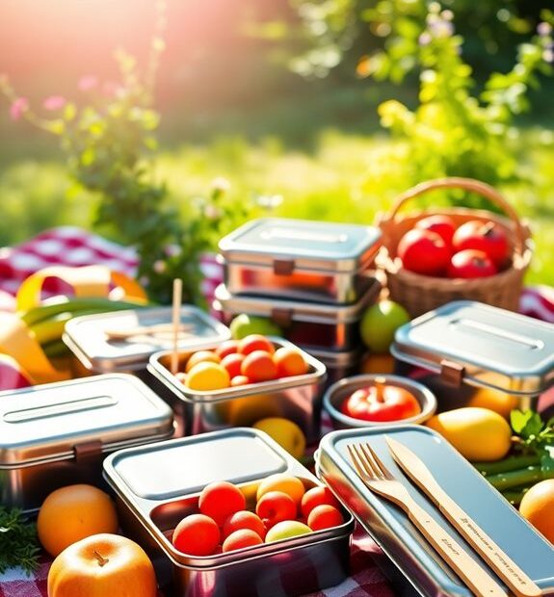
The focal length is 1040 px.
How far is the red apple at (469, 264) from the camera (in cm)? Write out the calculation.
Edge pixels: (448, 269), (497, 269)
Real size ≈ 12.2 cm
Apparent size = 497 − 448 = 49 px
Distance from the camera = focal length × real size / apparent size = 1040 × 12.2 / 49 = 258.9 cm
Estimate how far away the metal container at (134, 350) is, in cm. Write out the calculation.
Edge pixels: (62, 340), (230, 335)
Real size ≈ 36.7 cm
Apparent size = √((230 − 62)² + (340 − 335)²) = 168 px
Distance from the camera = focal length × real size / apparent size = 1040 × 36.7 / 168 = 227.2 cm
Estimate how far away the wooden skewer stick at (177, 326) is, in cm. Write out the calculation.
Edge pixels: (177, 278), (174, 374)
Real size ≈ 19.7 cm
Apparent size = √((177 − 174)² + (374 − 278)²) = 96 px
Distance from the camera = focal length × real size / apparent size = 1040 × 19.7 / 96 = 213.4 cm
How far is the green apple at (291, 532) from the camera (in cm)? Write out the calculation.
Edge pixels: (264, 539), (311, 529)
Real size ≈ 7.2 cm
Apparent size = √((311 − 264)² + (539 − 529)²) = 48 px
Distance from the camera = focal length × real size / apparent size = 1040 × 7.2 / 48 = 156.0 cm
